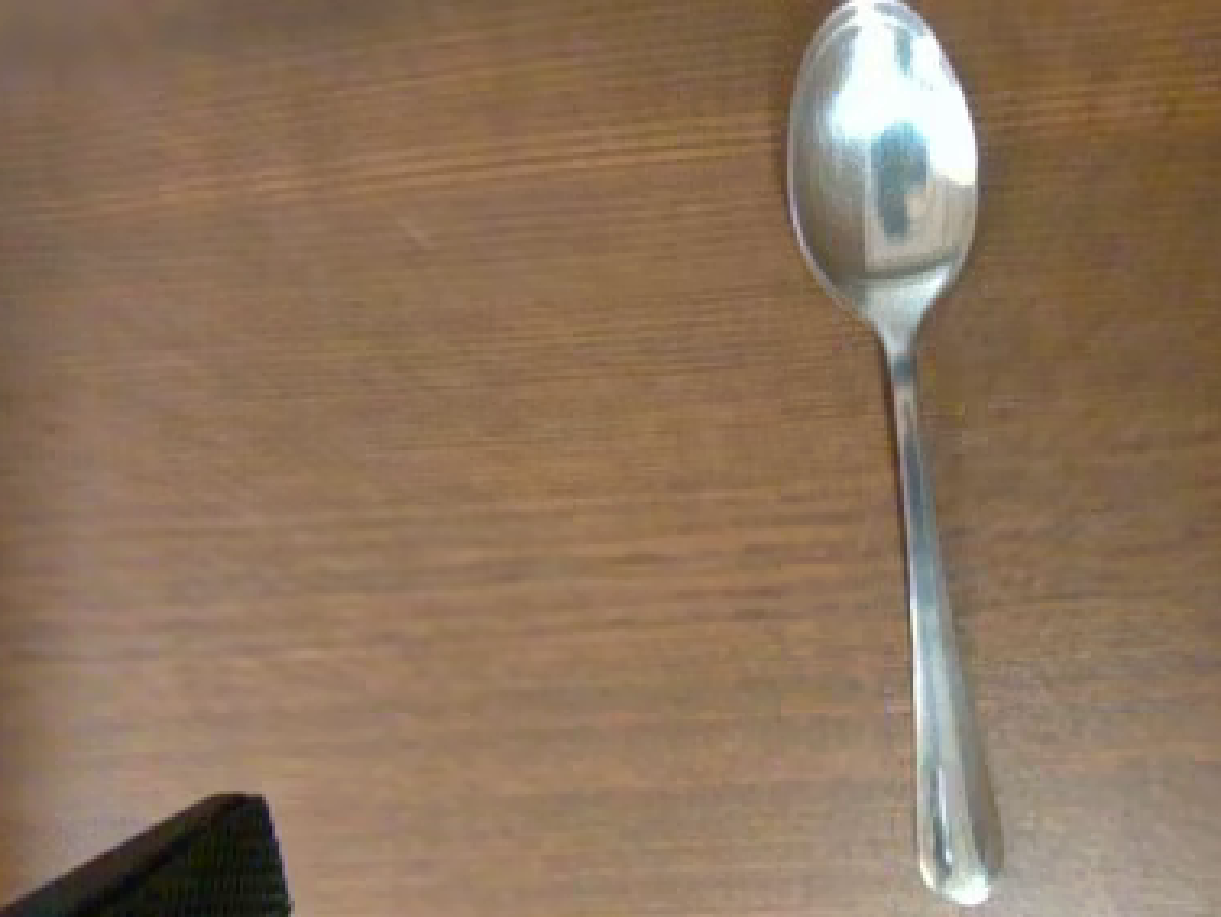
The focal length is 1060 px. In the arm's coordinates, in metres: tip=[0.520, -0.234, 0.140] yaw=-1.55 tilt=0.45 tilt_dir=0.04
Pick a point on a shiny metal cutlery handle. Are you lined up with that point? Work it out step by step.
Shiny metal cutlery handle: at (957, 801)
Spot straight below the gripper: (780, 633)
Gap right in the image ≈ 0.040 m
Gap up in the image ≈ -0.037 m
Image right, in the arm's axes = (cos(yaw), sin(yaw)) = (cos(-1.55), sin(-1.55)) = (0.021, -1.000)
Image up, in the arm's axes = (-sin(yaw), cos(yaw)) = (1.000, 0.021)
Move = gap right * image right + gap up * image up = 0.040 * (0.021, -1.000) + (-0.037) * (1.000, 0.021) = (-0.036, -0.041) m
New position = tip + move = (0.520, -0.234) + (-0.036, -0.041) = (0.484, -0.275) m
Length of the move = sqrt((-0.036)^2 + (-0.041)^2) = 0.055 m
Lined up (within 0.02 m)? 0.055 >= 0.02, so no
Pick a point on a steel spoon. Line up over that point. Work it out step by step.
Steel spoon: at (879, 121)
Spot straight below the gripper: (780, 633)
Gap right in the image ≈ 0.020 m
Gap up in the image ≈ 0.112 m
Image right, in the arm's axes = (cos(yaw), sin(yaw)) = (cos(-1.55), sin(-1.55)) = (0.021, -1.000)
Image up, in the arm's axes = (-sin(yaw), cos(yaw)) = (1.000, 0.021)
Move = gap right * image right + gap up * image up = 0.020 * (0.021, -1.000) + 0.112 * (1.000, 0.021) = (0.112, -0.018) m
New position = tip + move = (0.520, -0.234) + (0.112, -0.018) = (0.632, -0.252) m
Length of the move = sqrt(0.112^2 + (-0.018)^2) = 0.113 m
Lined up before the move (within 0.02 m)? 0.113 >= 0.02, so no
